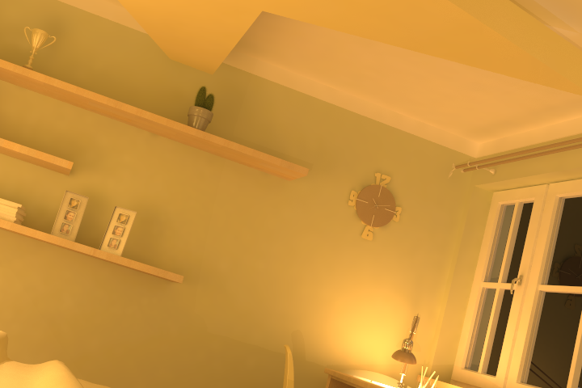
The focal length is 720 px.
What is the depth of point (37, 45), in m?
3.96
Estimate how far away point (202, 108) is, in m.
4.08
